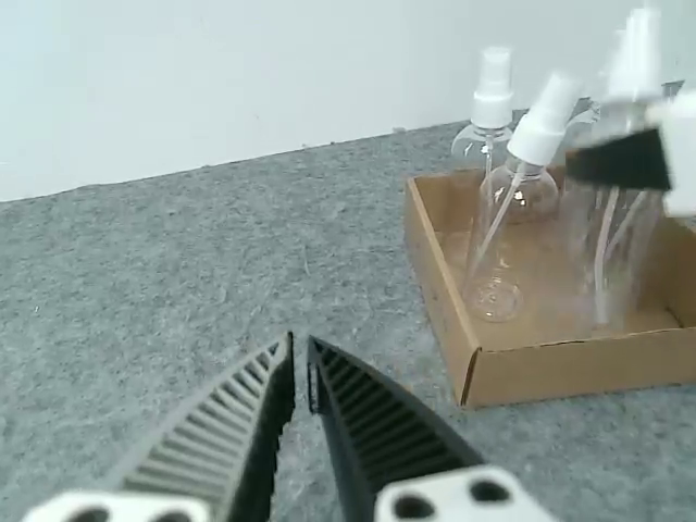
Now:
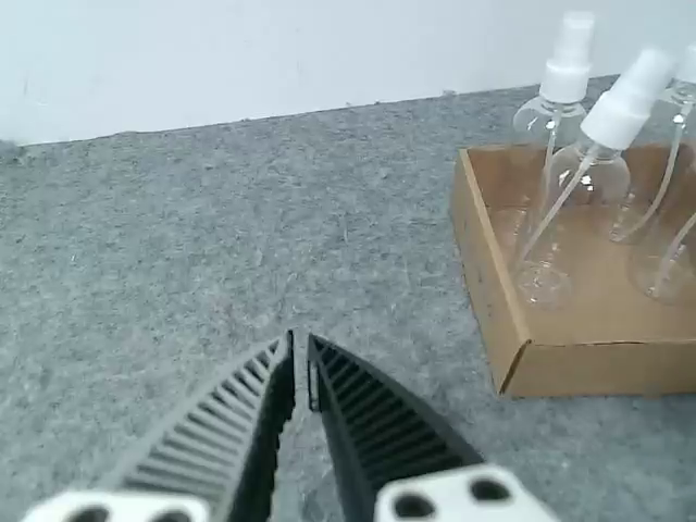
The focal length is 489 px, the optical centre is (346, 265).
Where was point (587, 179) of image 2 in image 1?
[519, 195]
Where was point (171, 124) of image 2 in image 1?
[133, 175]
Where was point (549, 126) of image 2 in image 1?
[484, 150]
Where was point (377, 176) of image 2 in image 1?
[335, 210]
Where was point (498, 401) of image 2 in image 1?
[461, 413]
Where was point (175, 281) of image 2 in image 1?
[140, 323]
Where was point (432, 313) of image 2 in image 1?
[393, 334]
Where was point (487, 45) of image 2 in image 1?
[430, 84]
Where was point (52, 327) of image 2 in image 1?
[16, 379]
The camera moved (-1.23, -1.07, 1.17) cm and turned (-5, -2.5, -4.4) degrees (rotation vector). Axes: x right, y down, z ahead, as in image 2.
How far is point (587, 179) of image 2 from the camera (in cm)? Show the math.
Same point in image 1: (519, 195)
Lens distortion: small
With the camera's turn undone = (519, 195) rotated by (5, 2.5, 4.4) degrees = (553, 164)
Disparity in x = 553 − 587 = -34 px
Pixels from centre = 553 − 346 = 207 px
Depth = (focal length × move right − pixels from centre × move ahead) / disparity = (489 × (-1.23) − 207 × 1.17) / (-34) = (-601.47 − 242.19) / (-34) = -843.66 / (-34) = 24.8 cm
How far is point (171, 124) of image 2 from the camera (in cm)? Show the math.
Same point in image 1: (133, 175)
Lens distortion: small
With the camera's turn undone = (133, 175) rotated by (5, 2.5, 4.4) degrees = (163, 117)
Disparity in x = 163 − 171 = -8 px, too small to triangulate
Depth by eye ≈ 48.3 cm
